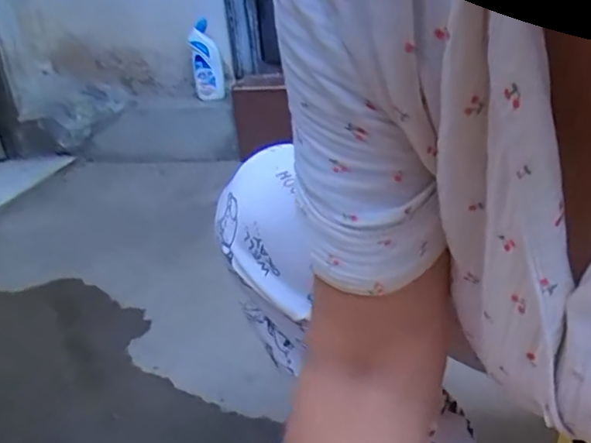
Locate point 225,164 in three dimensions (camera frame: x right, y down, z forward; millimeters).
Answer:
(-196, -160, 1599)

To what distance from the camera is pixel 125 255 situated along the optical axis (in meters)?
1.25

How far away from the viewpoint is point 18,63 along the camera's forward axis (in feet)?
5.33

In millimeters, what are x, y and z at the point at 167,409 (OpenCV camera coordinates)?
(-186, 274, 828)

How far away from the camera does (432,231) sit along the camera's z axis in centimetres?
28.7

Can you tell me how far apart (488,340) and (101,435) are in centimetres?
67.8

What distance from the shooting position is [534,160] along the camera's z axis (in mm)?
195

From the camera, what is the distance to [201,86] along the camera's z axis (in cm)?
161.1

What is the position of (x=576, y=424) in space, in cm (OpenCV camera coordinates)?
(12.8, 9.3, 25.9)

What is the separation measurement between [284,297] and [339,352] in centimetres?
10.2

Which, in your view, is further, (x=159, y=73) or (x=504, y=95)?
(x=159, y=73)

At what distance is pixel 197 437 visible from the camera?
2.567 feet

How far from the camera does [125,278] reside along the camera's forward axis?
1.17 meters

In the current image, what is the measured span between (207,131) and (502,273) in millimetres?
1467

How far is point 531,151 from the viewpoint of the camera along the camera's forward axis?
7.65 inches

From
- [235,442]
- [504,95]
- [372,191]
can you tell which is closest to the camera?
[504,95]

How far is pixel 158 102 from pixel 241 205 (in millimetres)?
1372

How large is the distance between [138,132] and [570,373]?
5.199ft

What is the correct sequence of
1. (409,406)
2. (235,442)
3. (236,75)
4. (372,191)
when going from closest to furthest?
(372,191)
(409,406)
(235,442)
(236,75)

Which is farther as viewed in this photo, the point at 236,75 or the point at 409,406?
the point at 236,75

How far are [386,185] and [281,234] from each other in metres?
0.16

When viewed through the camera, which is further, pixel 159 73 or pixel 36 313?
pixel 159 73

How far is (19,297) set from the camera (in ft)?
3.73
